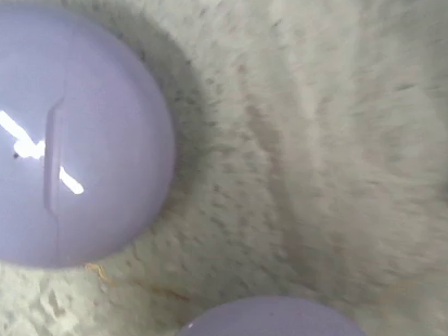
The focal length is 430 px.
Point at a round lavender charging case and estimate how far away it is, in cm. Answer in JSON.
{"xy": [46, 134], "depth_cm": 7.4}
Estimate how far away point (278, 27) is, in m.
0.087
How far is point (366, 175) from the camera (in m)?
0.098
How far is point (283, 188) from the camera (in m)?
0.098
